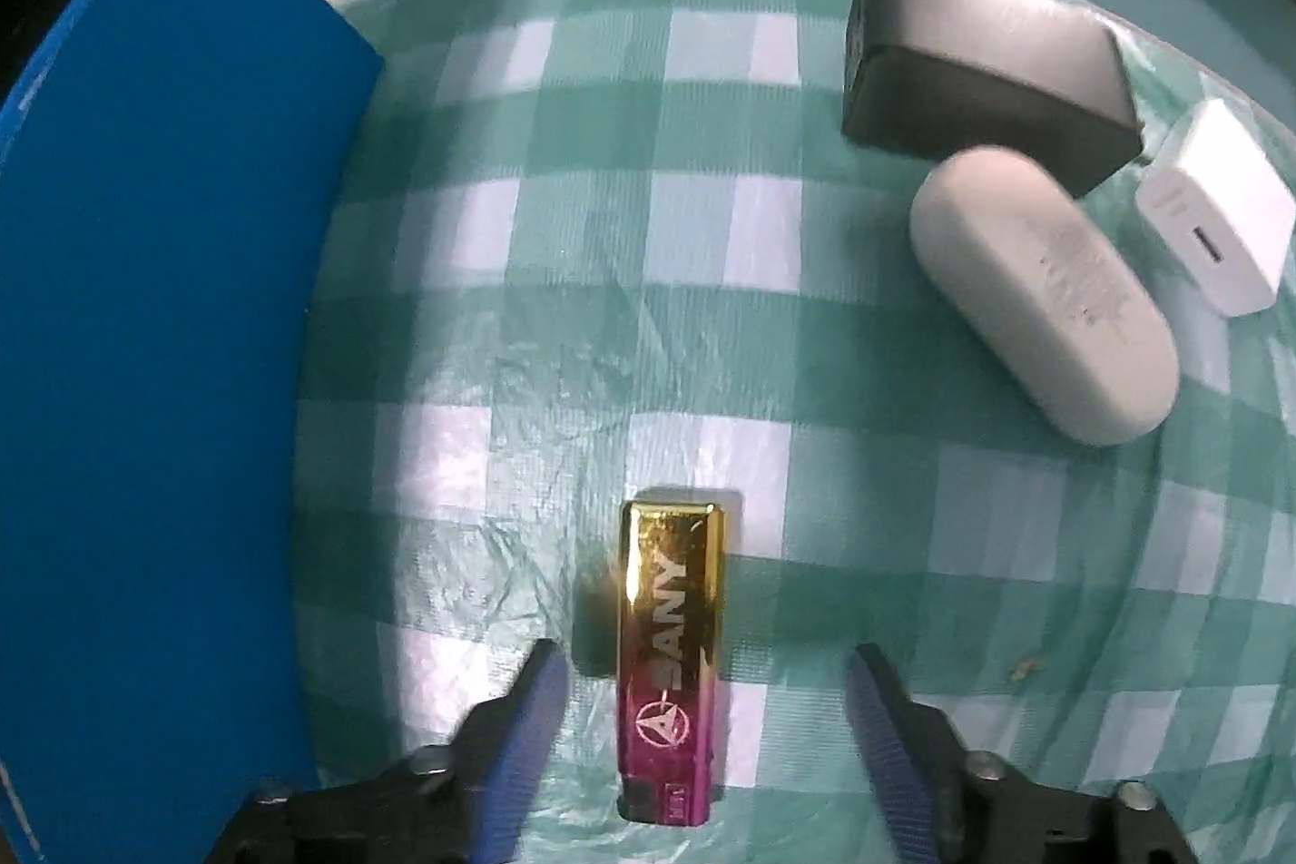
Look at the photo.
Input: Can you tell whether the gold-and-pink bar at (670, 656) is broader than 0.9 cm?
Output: Yes.
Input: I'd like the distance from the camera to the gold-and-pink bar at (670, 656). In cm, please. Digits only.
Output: 11.8
